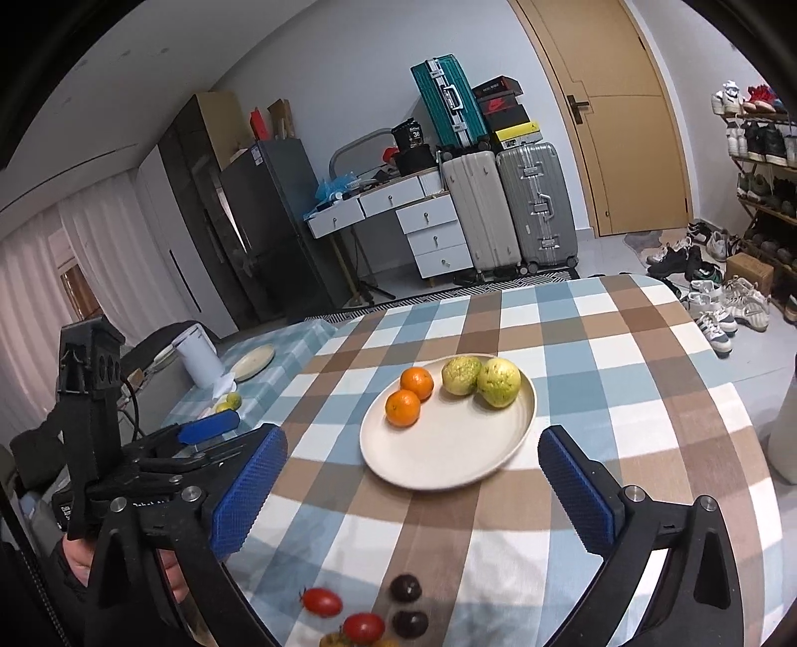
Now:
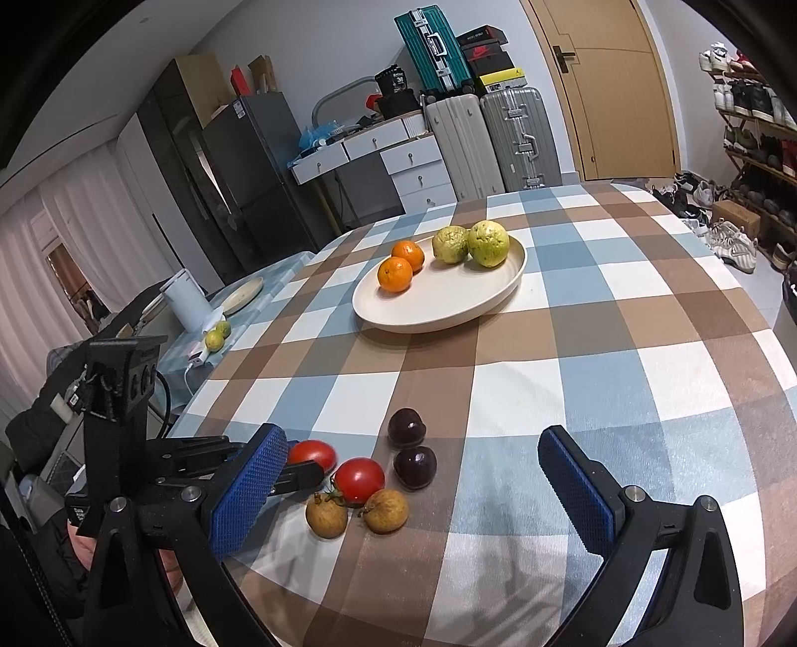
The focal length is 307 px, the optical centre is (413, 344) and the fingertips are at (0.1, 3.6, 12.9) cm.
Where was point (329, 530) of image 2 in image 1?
out of view
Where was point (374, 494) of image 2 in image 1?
[376, 642]
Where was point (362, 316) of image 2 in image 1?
[368, 462]
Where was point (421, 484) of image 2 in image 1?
[415, 635]
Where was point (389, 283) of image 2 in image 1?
[396, 418]
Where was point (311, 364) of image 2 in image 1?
[320, 493]
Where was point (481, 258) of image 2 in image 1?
[491, 400]
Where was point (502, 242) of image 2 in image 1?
[513, 385]
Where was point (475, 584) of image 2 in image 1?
out of view
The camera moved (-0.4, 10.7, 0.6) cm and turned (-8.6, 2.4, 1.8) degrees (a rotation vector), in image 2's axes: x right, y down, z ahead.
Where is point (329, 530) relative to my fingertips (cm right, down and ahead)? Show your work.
Same point in image 1: out of view, so can't triangulate
Estimated depth ~ 15.9 cm
Right of the camera ~ -5.2 cm
Down from the camera ~ 11.5 cm
From the fingertips = (right, down, depth) - fingertips = (-5.2, 11.5, 15.9) - (0.1, 3.6, 12.9) = (-5.3, 7.9, 3.0) cm
Between the fingers? no
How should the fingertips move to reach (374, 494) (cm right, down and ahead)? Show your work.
Same point in image 1: (376, 642)
Lens distortion: too large to triangulate
Estimated depth ~ 16.6 cm
Right of the camera ~ -2.3 cm
Down from the camera ~ 8.9 cm
From the fingertips = (right, down, depth) - fingertips = (-2.3, 8.9, 16.6) - (0.1, 3.6, 12.9) = (-2.4, 5.3, 3.7) cm
Between the fingers? no
